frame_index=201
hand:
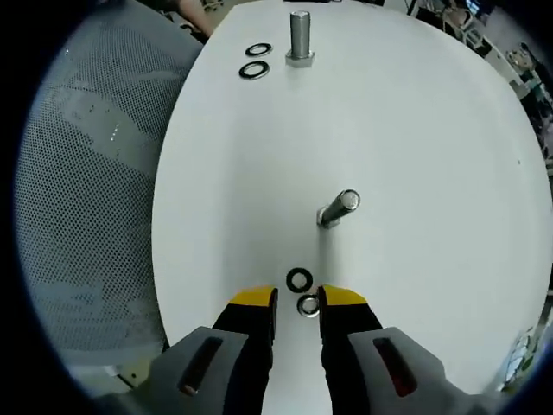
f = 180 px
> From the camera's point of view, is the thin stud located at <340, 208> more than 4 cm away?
yep
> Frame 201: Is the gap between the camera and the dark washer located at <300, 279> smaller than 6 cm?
nope
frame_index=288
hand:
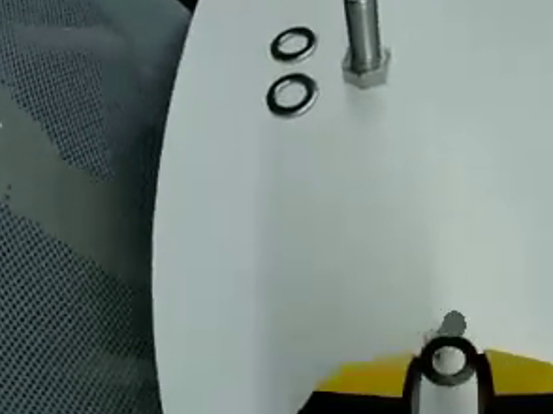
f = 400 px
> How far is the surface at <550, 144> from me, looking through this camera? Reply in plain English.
From the lens, the surface at <550, 144> is about 19.9 cm away.
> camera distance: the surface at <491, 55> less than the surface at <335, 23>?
yep
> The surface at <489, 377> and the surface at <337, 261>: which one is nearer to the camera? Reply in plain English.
Comparing how far the surface at <489, 377> and the surface at <337, 261> are from the camera, the nearer is the surface at <489, 377>.
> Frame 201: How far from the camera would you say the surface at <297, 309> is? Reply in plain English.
The surface at <297, 309> has a depth from the camera of 12.6 cm.
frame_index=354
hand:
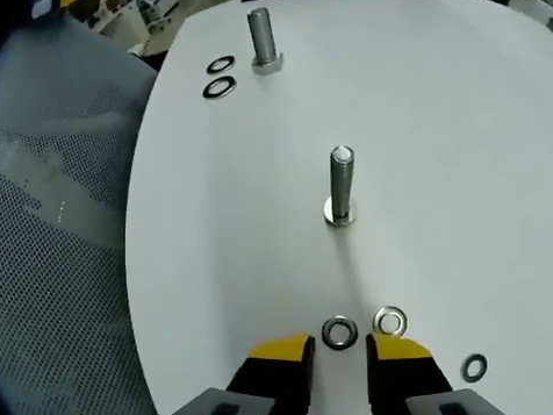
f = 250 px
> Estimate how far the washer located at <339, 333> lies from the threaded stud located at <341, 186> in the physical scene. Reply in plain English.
Measured point to point, the threaded stud located at <341, 186> and the washer located at <339, 333> are 8.0 cm apart.
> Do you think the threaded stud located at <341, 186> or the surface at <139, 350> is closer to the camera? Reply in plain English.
Of the threaded stud located at <341, 186> and the surface at <139, 350>, the shallower in depth is the threaded stud located at <341, 186>.
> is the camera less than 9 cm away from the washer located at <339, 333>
nope
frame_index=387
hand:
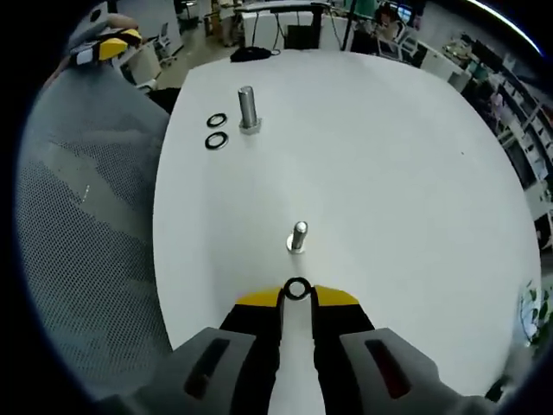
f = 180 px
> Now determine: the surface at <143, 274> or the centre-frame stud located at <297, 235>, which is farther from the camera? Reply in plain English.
Of the surface at <143, 274> and the centre-frame stud located at <297, 235>, the one with the larger depth is the surface at <143, 274>.
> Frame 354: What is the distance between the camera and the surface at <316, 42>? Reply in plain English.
The distance from the camera to the surface at <316, 42> is 24.2 cm.
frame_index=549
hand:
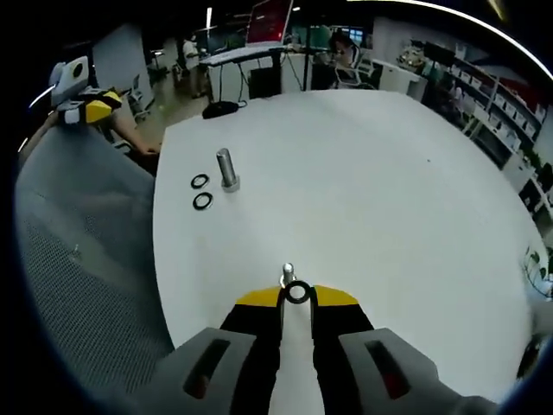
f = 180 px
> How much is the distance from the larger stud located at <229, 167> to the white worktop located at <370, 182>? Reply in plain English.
In the real scene, the larger stud located at <229, 167> and the white worktop located at <370, 182> are separated by 23.9 cm, point to point.
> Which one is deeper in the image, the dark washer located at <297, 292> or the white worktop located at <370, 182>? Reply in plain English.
Comparing how far the white worktop located at <370, 182> and the dark washer located at <297, 292> are from the camera, the farther is the white worktop.
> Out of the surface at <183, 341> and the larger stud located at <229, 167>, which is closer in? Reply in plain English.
Of the surface at <183, 341> and the larger stud located at <229, 167>, the lower depth value goes to the surface at <183, 341>.
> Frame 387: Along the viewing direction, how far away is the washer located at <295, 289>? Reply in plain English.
Looking through the camera, the washer located at <295, 289> is about 16.7 cm away.
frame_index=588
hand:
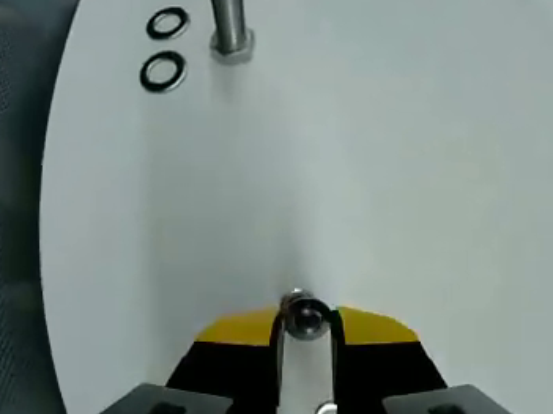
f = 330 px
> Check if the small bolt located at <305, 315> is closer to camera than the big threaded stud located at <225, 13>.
yep
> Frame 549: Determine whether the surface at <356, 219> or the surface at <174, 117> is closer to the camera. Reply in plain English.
Of the surface at <356, 219> and the surface at <174, 117>, the camera is closer to the surface at <356, 219>.
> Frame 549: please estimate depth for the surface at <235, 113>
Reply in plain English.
Measured from the camera, the surface at <235, 113> is 47.3 cm away.
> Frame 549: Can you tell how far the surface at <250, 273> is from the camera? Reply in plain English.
Judging by eye, the surface at <250, 273> is 20.7 cm from the camera.
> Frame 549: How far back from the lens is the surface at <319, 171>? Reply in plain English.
The depth of the surface at <319, 171> is 31.4 cm.
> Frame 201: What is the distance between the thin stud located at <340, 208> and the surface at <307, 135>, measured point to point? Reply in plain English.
A string stretched from the thin stud located at <340, 208> to the surface at <307, 135> would measure 9.1 cm.
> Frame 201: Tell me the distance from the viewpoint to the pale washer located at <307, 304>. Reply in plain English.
Along the camera's viewing axis, the pale washer located at <307, 304> is 12.6 cm out.
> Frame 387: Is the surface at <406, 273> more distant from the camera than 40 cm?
nope
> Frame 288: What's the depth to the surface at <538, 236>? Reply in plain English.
The distance from the camera to the surface at <538, 236> is 18.3 cm.
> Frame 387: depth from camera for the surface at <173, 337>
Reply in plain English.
Judging by eye, the surface at <173, 337> is 13.4 cm from the camera.
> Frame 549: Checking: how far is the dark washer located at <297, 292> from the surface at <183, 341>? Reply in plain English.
As the crow flies, the dark washer located at <297, 292> to the surface at <183, 341> is 15.6 cm.
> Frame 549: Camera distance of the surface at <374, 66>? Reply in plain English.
The z-distance from the camera to the surface at <374, 66> is 265.4 cm.
